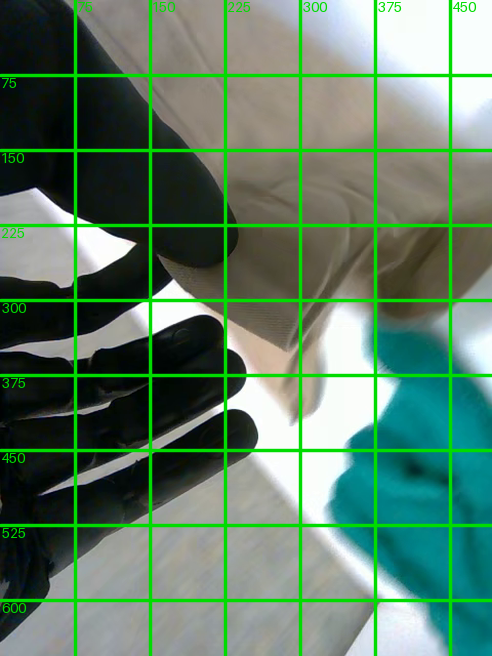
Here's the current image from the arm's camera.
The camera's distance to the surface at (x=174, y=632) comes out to 61.1 cm.
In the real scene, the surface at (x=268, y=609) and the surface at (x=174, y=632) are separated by 15.3 cm, point to point.
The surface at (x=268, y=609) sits 65.8 cm from the camera.
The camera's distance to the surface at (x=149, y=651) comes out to 59.2 cm.
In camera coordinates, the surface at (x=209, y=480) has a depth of 71.7 cm.
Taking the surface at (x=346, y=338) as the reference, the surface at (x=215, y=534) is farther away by 23.5 cm.
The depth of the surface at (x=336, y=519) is 49.0 cm.
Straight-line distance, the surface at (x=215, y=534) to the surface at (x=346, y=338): 44.6 cm.
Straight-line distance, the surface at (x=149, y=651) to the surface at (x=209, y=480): 25.5 cm.
